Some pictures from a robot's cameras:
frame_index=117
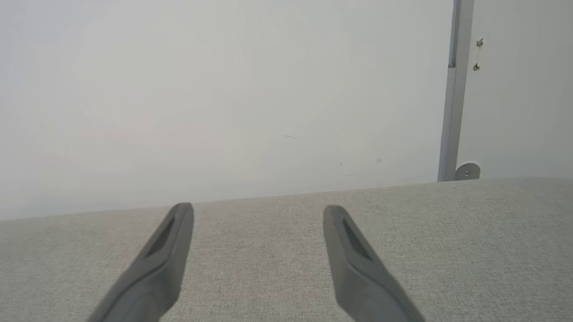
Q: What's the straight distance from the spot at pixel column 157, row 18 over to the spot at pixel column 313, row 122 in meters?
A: ~0.296 m
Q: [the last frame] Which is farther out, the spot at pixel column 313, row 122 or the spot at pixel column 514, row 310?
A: the spot at pixel column 313, row 122
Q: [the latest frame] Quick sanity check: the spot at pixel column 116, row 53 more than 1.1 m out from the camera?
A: no
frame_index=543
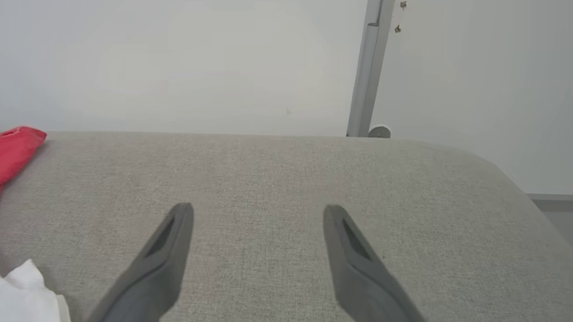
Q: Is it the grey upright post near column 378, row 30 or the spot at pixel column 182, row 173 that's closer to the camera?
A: the spot at pixel column 182, row 173
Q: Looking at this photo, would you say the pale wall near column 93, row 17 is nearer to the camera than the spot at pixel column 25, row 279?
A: no
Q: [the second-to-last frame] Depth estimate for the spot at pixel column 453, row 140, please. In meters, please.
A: ~0.615 m
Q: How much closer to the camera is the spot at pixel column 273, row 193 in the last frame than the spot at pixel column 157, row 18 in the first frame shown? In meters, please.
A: 0.170 m
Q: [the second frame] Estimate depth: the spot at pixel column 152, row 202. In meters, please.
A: ~0.287 m
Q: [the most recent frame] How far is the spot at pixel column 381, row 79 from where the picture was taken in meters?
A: ~0.614 m
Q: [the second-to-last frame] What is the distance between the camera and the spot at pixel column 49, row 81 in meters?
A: ~0.528 m
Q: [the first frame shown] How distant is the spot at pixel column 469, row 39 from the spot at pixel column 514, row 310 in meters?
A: ~0.441 m
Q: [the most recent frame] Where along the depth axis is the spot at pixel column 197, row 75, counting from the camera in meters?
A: ~0.535 m
